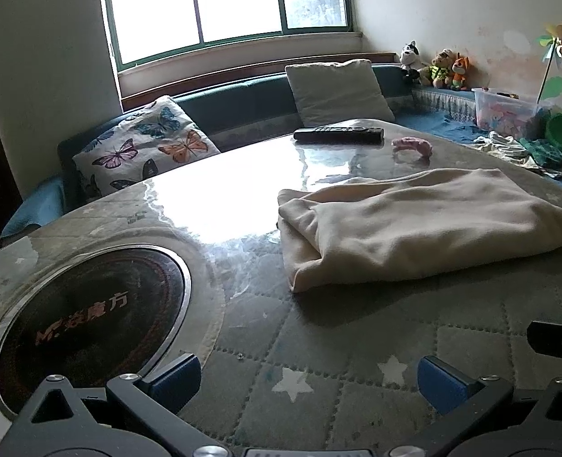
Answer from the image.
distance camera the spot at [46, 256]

15.9 inches.

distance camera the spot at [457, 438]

2.2 inches.

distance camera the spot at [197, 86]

83.5 inches.

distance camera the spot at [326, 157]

20.5 inches.

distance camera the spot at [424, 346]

7.4 inches.

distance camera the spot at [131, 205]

19.1 inches.

